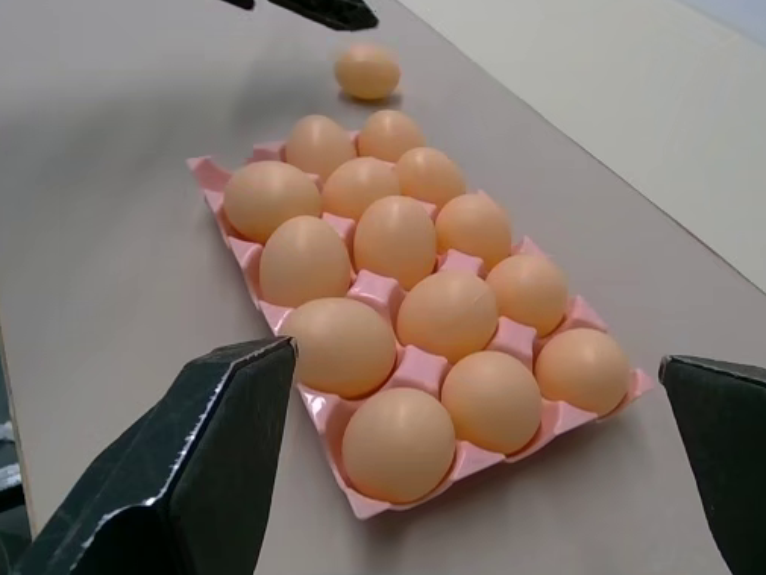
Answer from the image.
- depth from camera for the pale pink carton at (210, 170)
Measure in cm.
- The pale pink carton at (210, 170) sits about 32.3 cm away.
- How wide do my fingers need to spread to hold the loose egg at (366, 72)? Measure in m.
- 0.049 m
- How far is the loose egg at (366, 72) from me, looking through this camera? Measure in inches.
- The loose egg at (366, 72) sits about 17.0 in away.
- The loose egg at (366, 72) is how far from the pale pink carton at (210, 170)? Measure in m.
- Roughly 0.164 m.
